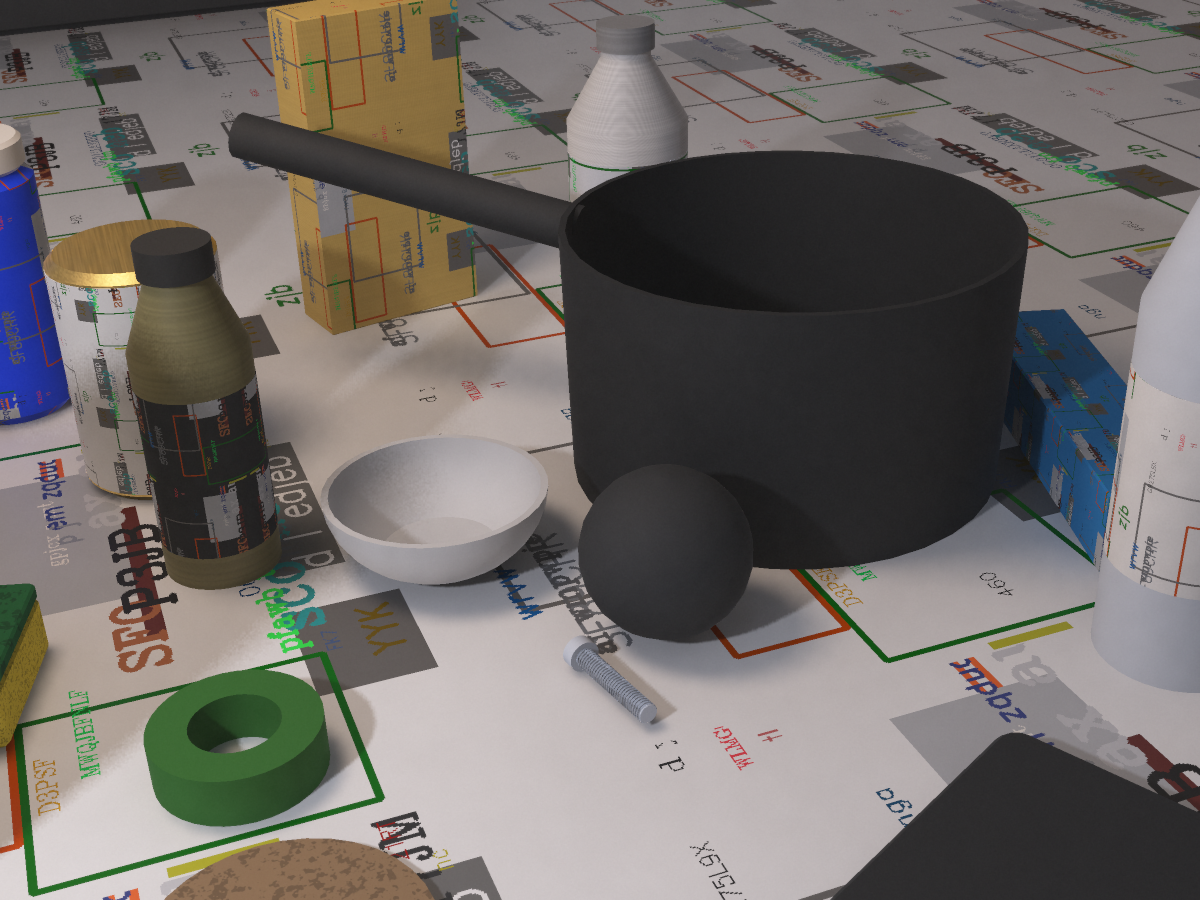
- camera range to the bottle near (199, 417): 60.1cm
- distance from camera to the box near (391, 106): 82.5cm
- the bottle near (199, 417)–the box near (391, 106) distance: 28.4cm
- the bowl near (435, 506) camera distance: 67.9cm
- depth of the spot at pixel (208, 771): 50.9cm
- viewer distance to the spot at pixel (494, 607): 62.2cm
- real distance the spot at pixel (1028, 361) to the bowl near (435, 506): 28.3cm
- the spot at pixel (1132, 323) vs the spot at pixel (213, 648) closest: the spot at pixel (213, 648)
